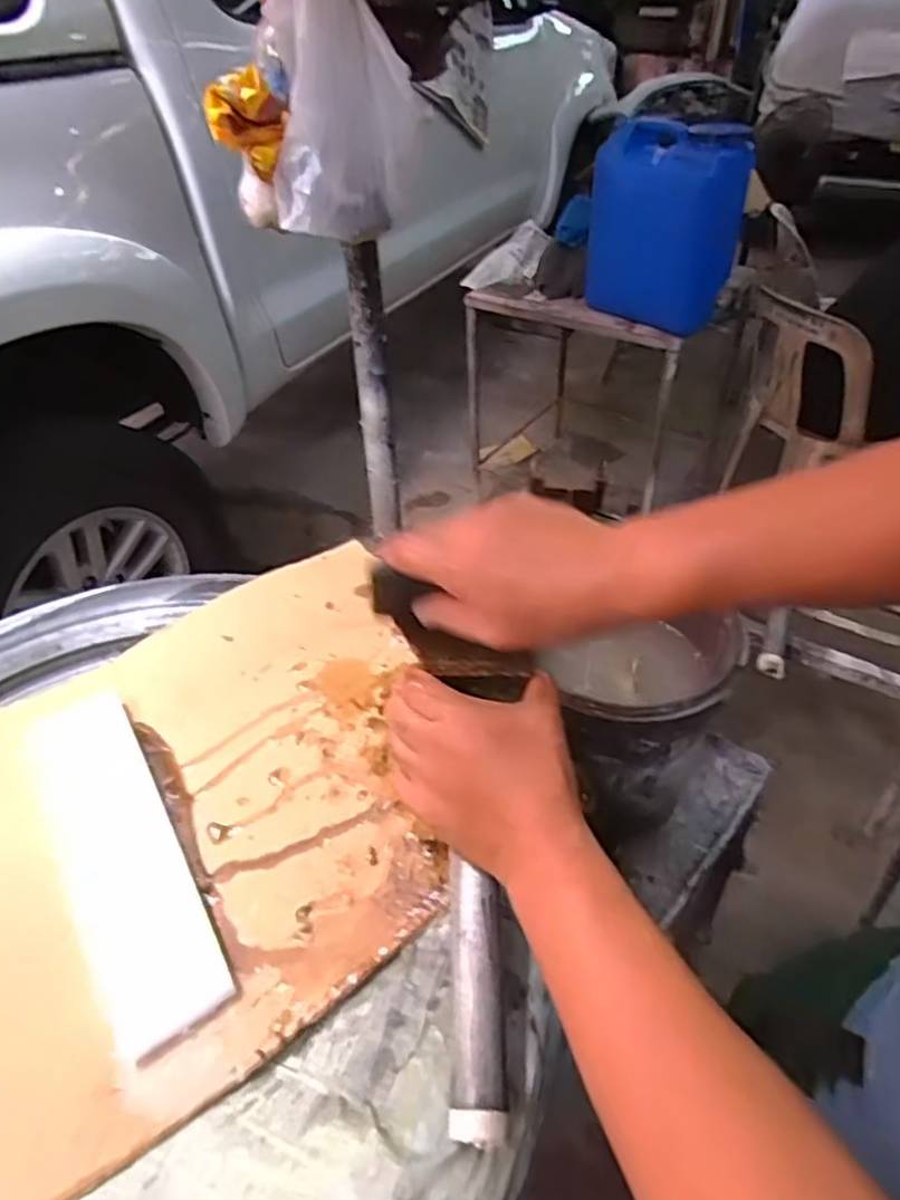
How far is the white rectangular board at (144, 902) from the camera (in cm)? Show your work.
Endpoints: (64, 709), (179, 1037)
True size ≈ 26.8 cm
Size in the image = √((179 − 64)² + (1037 − 709)²) = 348 px
Focal length ≈ 700 px
Distance = focal length × true size ÷ size in the image = 700 × 26.8 ÷ 348 = 53.9 cm
